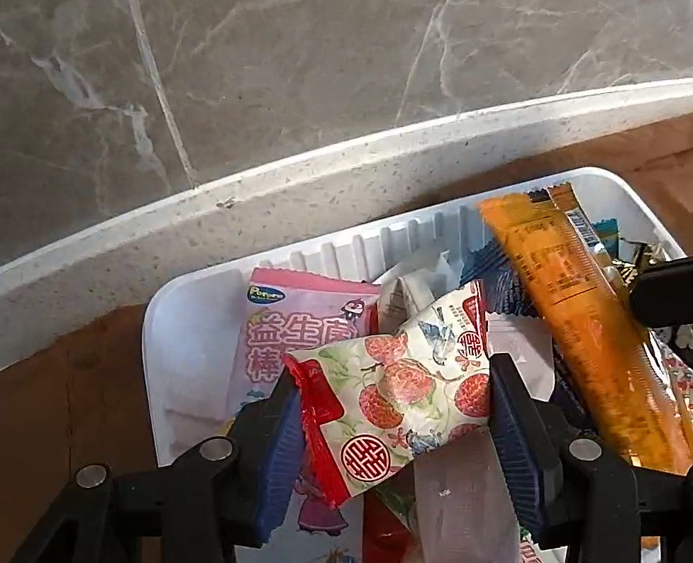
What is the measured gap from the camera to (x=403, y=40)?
0.174m

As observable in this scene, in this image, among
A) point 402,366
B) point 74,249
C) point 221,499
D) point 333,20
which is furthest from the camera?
point 74,249

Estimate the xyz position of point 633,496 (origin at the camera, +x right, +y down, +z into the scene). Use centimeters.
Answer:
(4.6, 3.8, 5.5)

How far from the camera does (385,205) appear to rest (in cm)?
23.4

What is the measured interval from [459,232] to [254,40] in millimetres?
131

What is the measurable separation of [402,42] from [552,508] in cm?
18.6

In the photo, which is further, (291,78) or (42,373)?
(42,373)

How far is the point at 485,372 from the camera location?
0.339 feet

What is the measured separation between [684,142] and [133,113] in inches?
14.33

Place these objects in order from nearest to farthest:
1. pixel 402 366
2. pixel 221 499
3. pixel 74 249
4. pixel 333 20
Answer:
1. pixel 221 499
2. pixel 402 366
3. pixel 333 20
4. pixel 74 249

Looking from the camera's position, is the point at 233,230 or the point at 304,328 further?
the point at 233,230

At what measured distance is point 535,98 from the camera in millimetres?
221

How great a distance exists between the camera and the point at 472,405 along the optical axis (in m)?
0.101

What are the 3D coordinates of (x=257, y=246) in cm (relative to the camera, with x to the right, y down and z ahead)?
(-4.7, -1.8, 22.8)

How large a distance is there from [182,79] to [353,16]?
0.076 metres

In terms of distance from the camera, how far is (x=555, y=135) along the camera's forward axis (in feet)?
0.758

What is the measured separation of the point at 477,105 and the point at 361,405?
0.180m

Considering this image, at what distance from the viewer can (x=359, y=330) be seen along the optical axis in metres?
0.185

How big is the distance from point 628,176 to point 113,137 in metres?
0.307

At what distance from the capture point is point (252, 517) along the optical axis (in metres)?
0.066

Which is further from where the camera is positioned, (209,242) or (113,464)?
(209,242)

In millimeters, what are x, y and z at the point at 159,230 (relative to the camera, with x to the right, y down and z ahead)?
(-93, -24, 201)

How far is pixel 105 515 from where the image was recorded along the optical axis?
0.197ft
